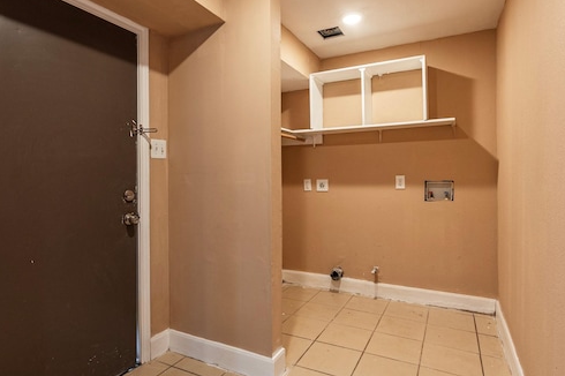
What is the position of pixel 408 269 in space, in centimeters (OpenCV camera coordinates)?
(120, 77, 309)

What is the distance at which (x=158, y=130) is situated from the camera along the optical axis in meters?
2.15

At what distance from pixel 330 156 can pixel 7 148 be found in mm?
2670

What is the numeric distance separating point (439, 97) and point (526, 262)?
178cm

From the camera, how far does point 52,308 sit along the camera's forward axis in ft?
5.24

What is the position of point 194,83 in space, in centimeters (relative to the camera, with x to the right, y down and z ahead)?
(-60, -71, 210)

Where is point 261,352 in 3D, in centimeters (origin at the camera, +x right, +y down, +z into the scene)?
(-13, 98, 193)

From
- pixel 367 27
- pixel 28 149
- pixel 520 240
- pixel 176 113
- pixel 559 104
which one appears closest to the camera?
pixel 559 104

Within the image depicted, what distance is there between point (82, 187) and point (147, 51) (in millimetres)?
991

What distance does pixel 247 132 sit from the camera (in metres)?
1.92

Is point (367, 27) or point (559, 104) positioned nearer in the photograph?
point (559, 104)

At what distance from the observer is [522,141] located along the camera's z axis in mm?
1766

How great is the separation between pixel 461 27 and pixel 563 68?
6.48 feet

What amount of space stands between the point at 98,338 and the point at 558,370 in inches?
85.0

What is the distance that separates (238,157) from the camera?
1.96 metres

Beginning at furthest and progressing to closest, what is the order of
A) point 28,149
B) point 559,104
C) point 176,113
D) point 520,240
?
1. point 176,113
2. point 520,240
3. point 28,149
4. point 559,104

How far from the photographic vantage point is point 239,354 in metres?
1.98

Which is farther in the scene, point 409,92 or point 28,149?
point 409,92

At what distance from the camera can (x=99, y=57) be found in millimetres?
1789

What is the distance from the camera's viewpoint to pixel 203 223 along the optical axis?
2102mm

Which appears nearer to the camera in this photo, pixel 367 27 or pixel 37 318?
pixel 37 318

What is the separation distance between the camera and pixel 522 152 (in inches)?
69.4

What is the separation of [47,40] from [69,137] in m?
0.49
